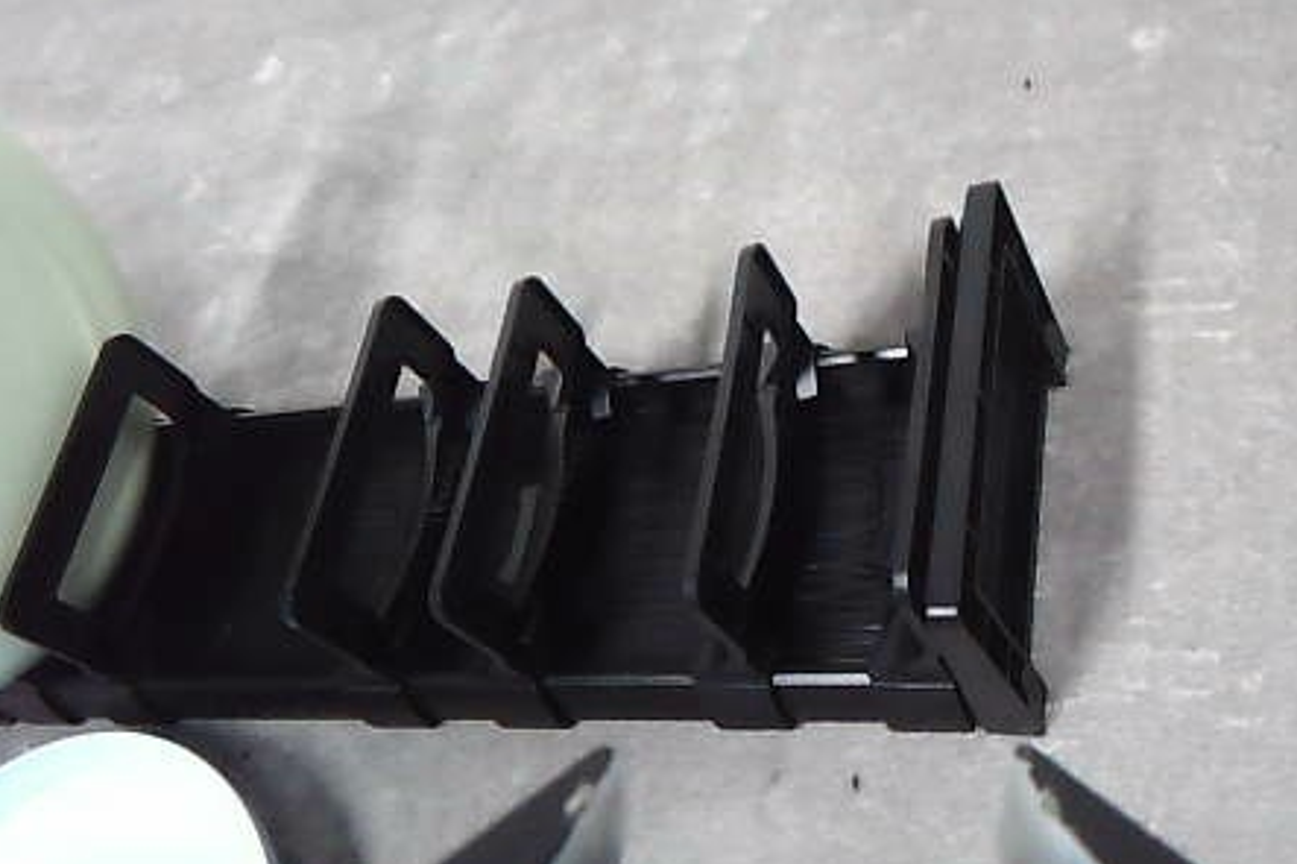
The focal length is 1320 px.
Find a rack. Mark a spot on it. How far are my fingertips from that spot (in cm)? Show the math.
Where the fingertips would meet: pixel (815, 781), depth ≈ 13.4 cm
Rack: pixel (777, 537), depth ≈ 37.7 cm
Forward = object depth − fingertip depth = 37.7 − 13.4 = 24.3 cm
Right of the fingertips ≈ -1.1 cm
Down from the fingertips ≈ -2.3 cm
Distance = √(forward² + right² + down²) = √(24.3² + (-1.1)² + (-2.3)²) = 24.4 cm
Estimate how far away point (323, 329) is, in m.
0.520
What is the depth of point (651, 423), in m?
0.417
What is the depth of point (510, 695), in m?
0.383
